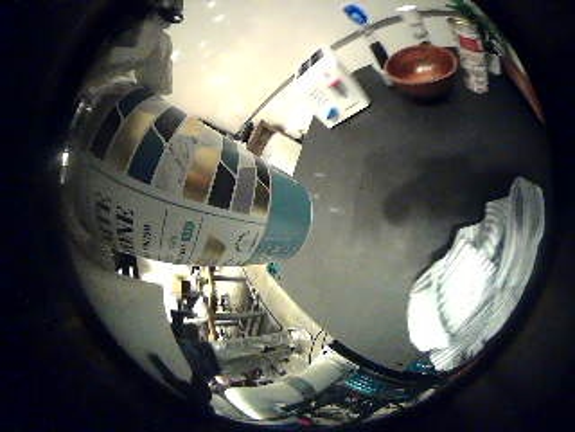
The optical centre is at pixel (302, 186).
What's the front-to-back distance from point (238, 92) to point (241, 126), relative to the camera?
A. 58.8 cm B. 101.7 cm C. 304.2 cm D. 175.9 cm
-> A. 58.8 cm
Compute the depth of point (367, 261) in camera coordinates.
A. 34.4 cm B. 22.9 cm C. 51.6 cm
-> B. 22.9 cm
What distance separates point (390, 188) from the camera?
A. 8.4 cm B. 4.9 cm C. 14.5 cm D. 24.8 cm
-> D. 24.8 cm
Looking at this photo, what's the depth of point (394, 227)?
A. 45.8 cm B. 21.8 cm
-> B. 21.8 cm
